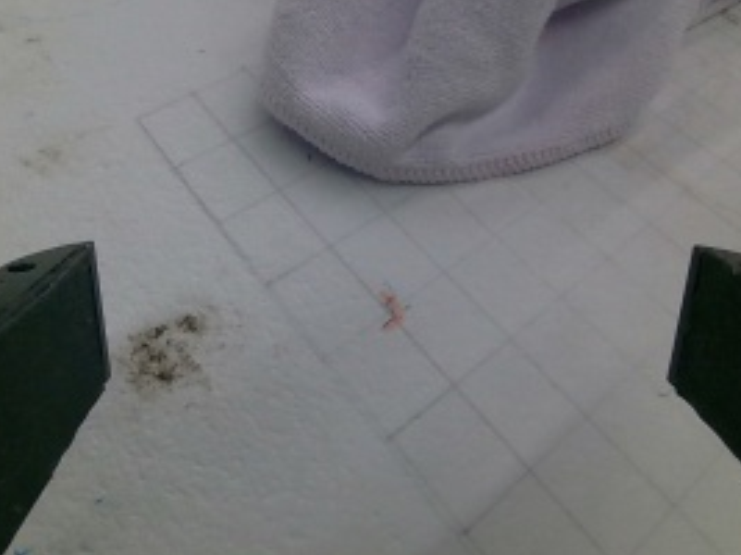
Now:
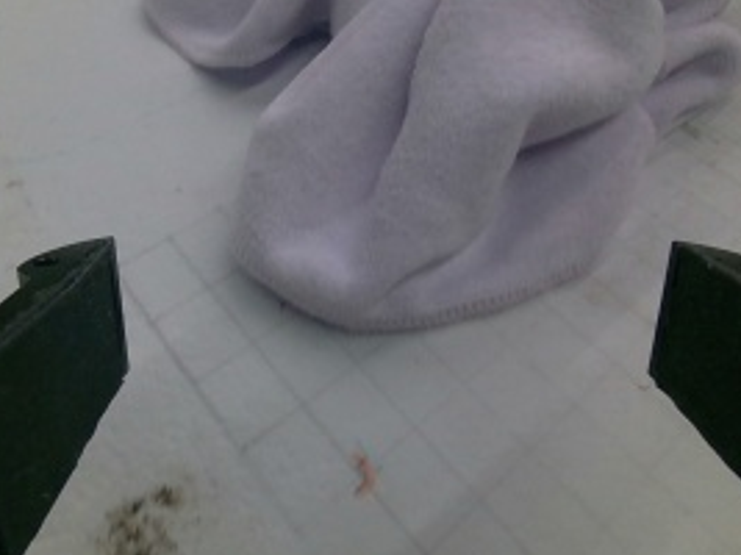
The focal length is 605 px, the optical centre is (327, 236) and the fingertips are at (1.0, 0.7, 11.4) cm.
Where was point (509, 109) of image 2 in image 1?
out of view
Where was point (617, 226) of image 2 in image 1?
[652, 97]
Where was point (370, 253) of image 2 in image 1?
[403, 93]
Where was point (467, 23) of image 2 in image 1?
out of view
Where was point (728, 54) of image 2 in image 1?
out of view
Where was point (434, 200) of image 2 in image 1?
[473, 36]
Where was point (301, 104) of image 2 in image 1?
out of view
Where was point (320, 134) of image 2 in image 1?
out of view
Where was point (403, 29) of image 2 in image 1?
out of view
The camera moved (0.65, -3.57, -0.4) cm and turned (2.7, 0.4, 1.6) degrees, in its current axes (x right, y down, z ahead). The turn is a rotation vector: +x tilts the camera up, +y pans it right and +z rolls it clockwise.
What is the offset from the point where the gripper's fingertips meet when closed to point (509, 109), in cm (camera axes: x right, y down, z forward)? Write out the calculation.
Match in image 1: out of view, so can't triangulate
Depth by eye ≈ 16.0 cm
Right of the camera = (x - centre x) × depth / focal length = (509 - 327) × 16.0 / 605 = 4.8 cm
Down from the camera = (y - centre y) × depth / focal length = (109 - 236) × 16.0 / 605 = -3.4 cm
From the fingertips = (right, down, depth) - fingertips = (4.8, -3.4, 16.0) - (1.0, 0.7, 11.4) = (3.8, -4.1, 4.6) cm
Between the fingers? no
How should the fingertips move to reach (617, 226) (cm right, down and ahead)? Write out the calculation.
Match in image 1: (652, 97)
Lens distortion: small
Without the rotation = (652, 97) rotated by (-2.7, -0.4, -1.6) degrees = (640, 118)
Shift in y = 118 - 226 = -108 px
Pixels from centre = 118 - 236 = -118 px
Depth = (focal length × move down - pixels from centre × move ahead) / shift = (605 × (-3.57) - (-118) × (-0.4)) / (-108) = (-2159.85 - 47.2) / (-108) = -2207.05 / (-108) = 20.4 cm
Right of the camera = (x - centre x) × depth / focal length = (617 - 327) × 20.4 / 605 = 9.8 cm
Down from the camera = (y - centre y) × depth / focal length = (226 - 236) × 20.4 / 605 = -0.3 cm
From the fingertips = (right, down, depth) - fingertips = (9.8, -0.3, 20.4) - (1.0, 0.7, 11.4) = (8.8, -1.0, 9.0) cm
Between the fingers? no
